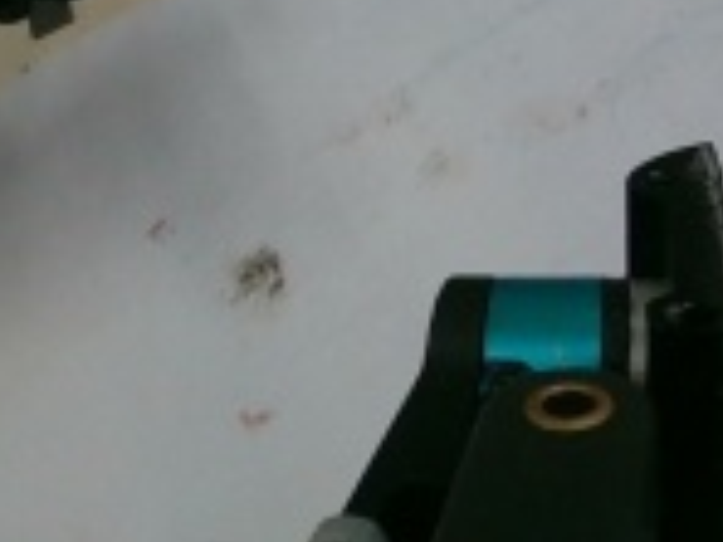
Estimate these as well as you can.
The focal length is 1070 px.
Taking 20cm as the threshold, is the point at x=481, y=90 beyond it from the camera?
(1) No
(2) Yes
2
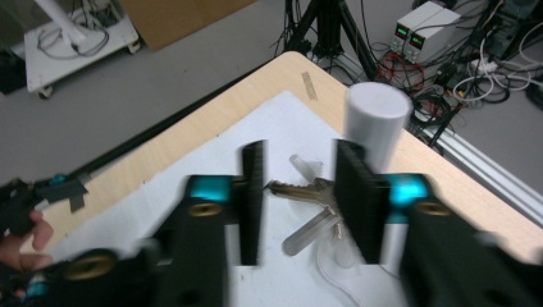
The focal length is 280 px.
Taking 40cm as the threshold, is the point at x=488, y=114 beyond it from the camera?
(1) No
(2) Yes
2
